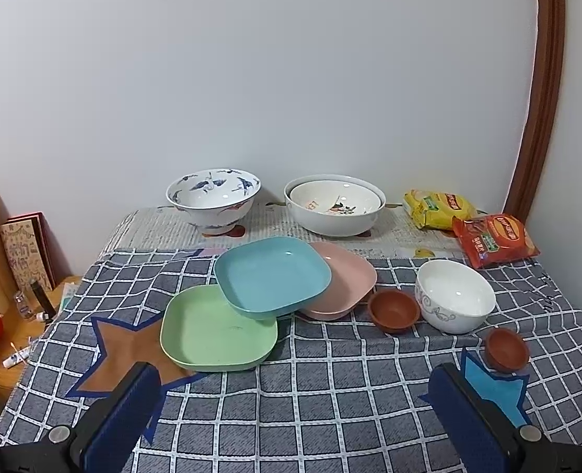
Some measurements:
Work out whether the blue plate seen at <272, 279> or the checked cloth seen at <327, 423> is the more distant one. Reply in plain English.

The blue plate lies farther out.

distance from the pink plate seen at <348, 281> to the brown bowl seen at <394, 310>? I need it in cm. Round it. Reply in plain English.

About 9 centimeters, straight-line.

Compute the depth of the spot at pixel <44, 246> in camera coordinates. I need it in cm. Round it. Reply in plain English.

Estimated at 68 centimeters.

